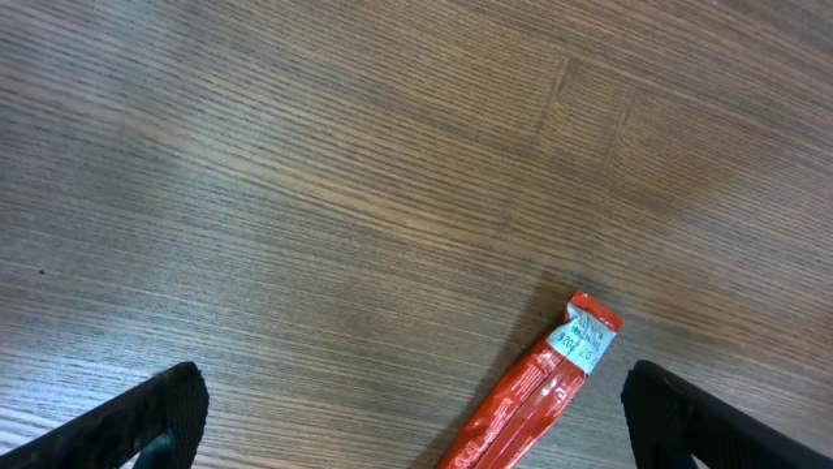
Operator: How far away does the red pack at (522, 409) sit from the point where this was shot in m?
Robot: 0.198 meters.
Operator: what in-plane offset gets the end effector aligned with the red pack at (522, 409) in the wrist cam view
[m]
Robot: Right: 0.049 meters, then down: 0.088 meters.
